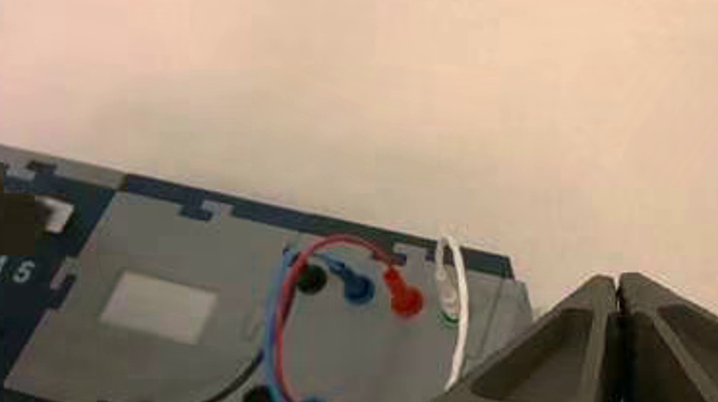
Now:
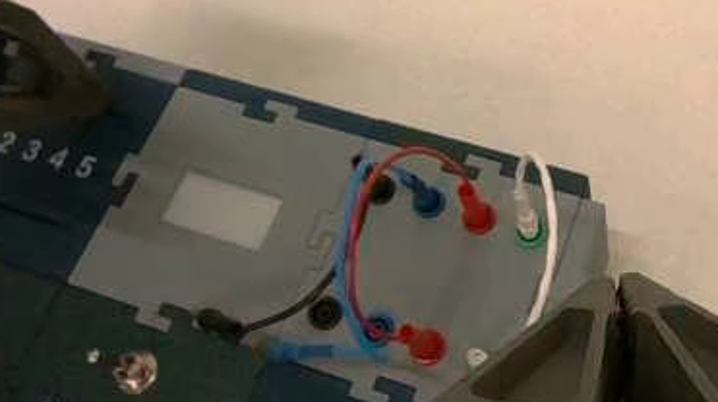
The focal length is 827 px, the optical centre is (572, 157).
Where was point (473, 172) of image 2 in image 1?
[400, 259]
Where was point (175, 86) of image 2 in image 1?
[114, 190]
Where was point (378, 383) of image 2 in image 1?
out of view
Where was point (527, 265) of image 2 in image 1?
[450, 344]
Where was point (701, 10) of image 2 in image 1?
[618, 100]
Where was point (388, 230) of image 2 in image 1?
[317, 318]
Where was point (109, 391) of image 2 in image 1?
out of view
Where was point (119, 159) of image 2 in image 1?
[57, 263]
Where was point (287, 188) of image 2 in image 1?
[223, 282]
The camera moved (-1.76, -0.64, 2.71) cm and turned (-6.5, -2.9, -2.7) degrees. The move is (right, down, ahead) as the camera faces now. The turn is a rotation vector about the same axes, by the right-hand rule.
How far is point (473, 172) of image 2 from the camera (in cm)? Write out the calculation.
Match in image 1: (400, 259)
Lens distortion: small
Corrected for the turn = (400, 259) rotated by (6.5, 2.9, 2.7) degrees = (442, 157)
Disparity in x = 442 - 473 = -31 px
Pixels from centre = 442 - 572 = -130 px
Depth = (focal length * move right - pixels from centre * move ahead) / disparity = (827 * (-1.76) - (-130) * 2.71) / (-31) = (-1455.52 - (-352.3)) / (-31) = -1103.22 / (-31) = 35.6 cm
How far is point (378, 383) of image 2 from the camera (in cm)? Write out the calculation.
Match in image 1: out of view, so can't triangulate
Depth ~ 31.8 cm
